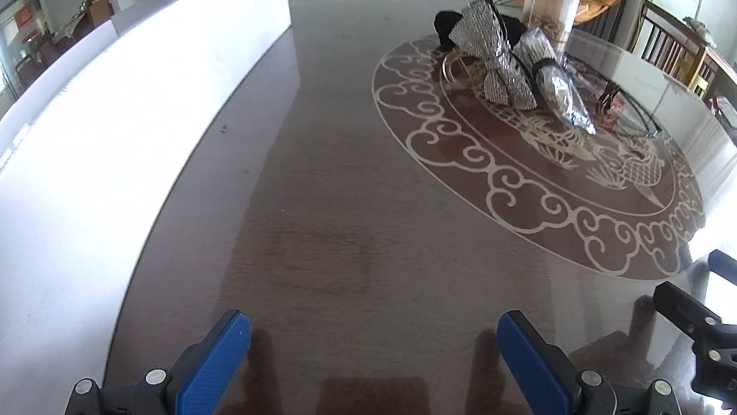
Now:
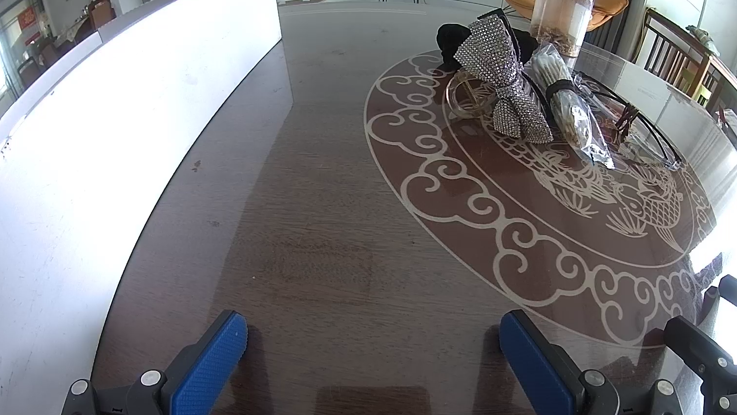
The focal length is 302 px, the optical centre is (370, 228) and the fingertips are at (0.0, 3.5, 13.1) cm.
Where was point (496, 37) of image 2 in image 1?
[485, 20]
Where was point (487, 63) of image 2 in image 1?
[476, 41]
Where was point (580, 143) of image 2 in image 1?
[561, 109]
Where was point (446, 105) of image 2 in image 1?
[443, 78]
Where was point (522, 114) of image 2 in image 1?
[508, 83]
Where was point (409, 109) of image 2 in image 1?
[411, 82]
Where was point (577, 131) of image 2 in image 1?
[558, 99]
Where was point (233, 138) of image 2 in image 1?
[254, 108]
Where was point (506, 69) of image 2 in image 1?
[493, 45]
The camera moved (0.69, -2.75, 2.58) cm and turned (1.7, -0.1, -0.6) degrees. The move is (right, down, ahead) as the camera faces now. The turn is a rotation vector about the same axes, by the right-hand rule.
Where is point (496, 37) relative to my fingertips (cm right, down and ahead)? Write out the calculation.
Same point in image 1: (485, 20)
Lens distortion: too large to triangulate
Estimated depth ~ 14.1 cm
Right of the camera ~ 7.5 cm
Down from the camera ~ -11.3 cm
From the fingertips = (right, down, depth) - fingertips = (7.5, -11.3, 14.1) - (0.0, 3.5, 13.1) = (7.5, -14.8, 1.0) cm
Is that point where the fingertips would close? no
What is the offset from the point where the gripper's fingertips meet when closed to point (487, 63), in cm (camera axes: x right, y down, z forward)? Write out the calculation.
Same point in image 1: (476, 41)
Lens distortion: too large to triangulate
Estimated depth ~ 15.2 cm
Right of the camera ~ 7.0 cm
Down from the camera ~ -9.9 cm
From the fingertips = (right, down, depth) - fingertips = (7.0, -9.9, 15.2) - (0.0, 3.5, 13.1) = (7.0, -13.4, 2.1) cm
Is that point where the fingertips would close? no
